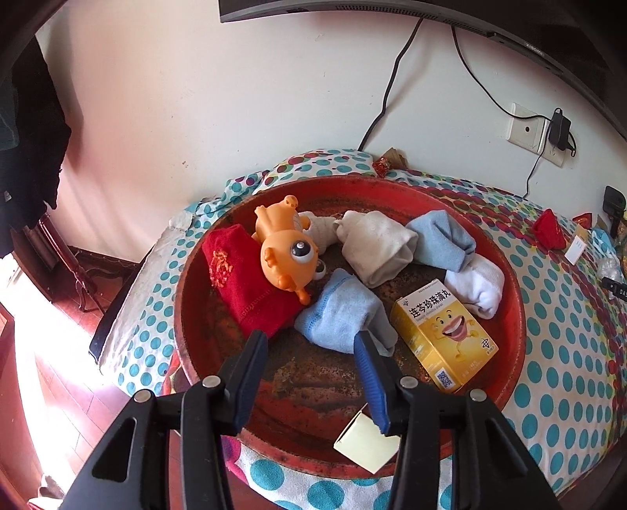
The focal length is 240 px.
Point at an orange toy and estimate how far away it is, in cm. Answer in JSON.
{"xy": [290, 261], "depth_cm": 16.5}
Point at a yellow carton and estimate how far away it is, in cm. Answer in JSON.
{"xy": [441, 332], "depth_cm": 15.5}
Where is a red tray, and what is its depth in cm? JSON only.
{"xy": [310, 390], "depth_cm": 16.3}
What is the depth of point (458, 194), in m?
0.351
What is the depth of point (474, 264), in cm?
17.8
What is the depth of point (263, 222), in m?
0.190
